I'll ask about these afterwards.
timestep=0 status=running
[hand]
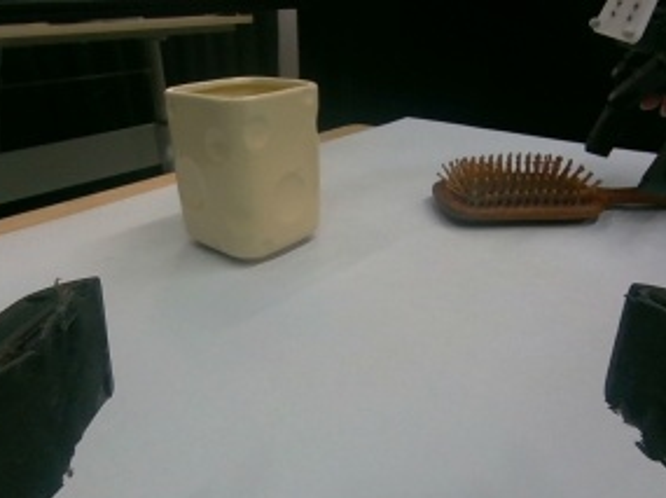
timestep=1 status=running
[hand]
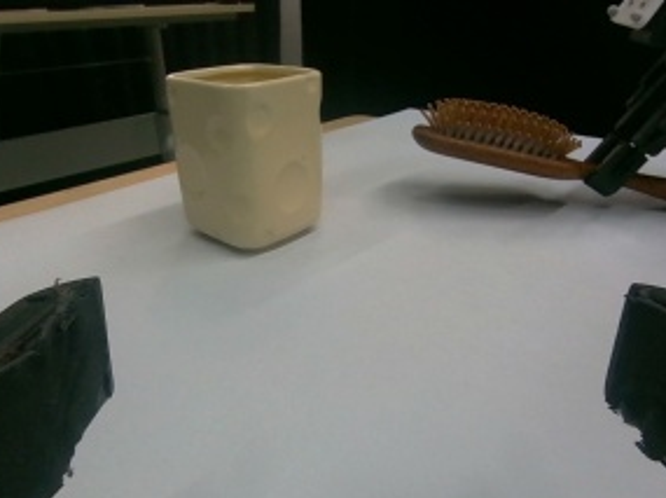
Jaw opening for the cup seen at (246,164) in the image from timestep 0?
3.9 inches.
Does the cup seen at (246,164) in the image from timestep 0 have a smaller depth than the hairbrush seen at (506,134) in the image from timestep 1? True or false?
True.
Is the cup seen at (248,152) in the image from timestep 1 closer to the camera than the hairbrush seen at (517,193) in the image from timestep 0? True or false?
True.
